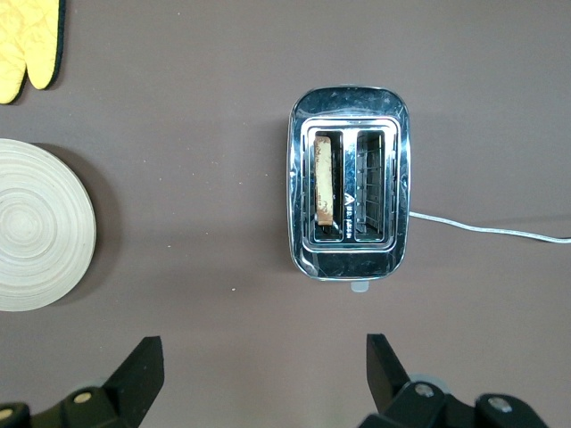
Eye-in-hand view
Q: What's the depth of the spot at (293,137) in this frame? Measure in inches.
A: 17.0 in
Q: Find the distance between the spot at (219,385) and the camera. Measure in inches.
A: 25.8 in
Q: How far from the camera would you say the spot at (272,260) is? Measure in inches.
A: 24.8 in
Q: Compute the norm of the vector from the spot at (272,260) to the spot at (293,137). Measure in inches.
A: 10.6 in
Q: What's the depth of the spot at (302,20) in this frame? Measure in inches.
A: 23.0 in
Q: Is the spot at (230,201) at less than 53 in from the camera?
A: Yes
